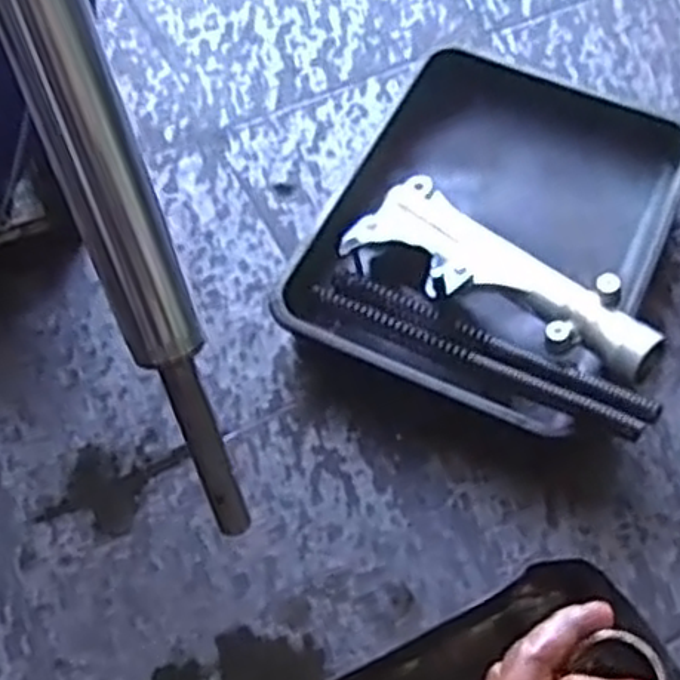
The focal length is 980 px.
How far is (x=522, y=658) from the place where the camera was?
0.398 meters

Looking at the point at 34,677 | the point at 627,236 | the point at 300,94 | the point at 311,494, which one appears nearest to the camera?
the point at 34,677

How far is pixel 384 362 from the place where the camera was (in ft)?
2.486

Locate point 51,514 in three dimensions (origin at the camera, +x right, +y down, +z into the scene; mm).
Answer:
(-214, 130, 737)

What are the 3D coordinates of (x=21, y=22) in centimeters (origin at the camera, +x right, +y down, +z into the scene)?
(-8.6, -8.6, 27.3)

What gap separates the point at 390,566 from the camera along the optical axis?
0.710m

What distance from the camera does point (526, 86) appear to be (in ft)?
3.090

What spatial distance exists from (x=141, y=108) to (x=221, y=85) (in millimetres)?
80

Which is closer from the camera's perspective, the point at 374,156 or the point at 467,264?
the point at 467,264

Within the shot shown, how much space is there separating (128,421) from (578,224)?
16.49 inches

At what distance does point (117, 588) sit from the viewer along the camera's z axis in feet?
2.312

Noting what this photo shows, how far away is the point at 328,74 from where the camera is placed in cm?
97.9

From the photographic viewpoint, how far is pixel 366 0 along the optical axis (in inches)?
40.79

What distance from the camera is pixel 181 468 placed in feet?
2.480

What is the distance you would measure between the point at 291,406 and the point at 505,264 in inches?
8.12

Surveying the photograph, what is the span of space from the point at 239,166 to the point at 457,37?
276 mm

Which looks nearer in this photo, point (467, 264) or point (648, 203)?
point (467, 264)

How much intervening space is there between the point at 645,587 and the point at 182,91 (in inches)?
24.52

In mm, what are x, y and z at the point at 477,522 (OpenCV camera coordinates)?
(104, 137, 729)

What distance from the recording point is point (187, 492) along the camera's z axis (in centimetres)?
74.5

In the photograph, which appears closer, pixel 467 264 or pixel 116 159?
pixel 116 159

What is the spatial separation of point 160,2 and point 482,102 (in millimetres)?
356

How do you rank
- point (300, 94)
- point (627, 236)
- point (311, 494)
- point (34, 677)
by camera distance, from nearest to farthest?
point (34, 677) → point (311, 494) → point (627, 236) → point (300, 94)
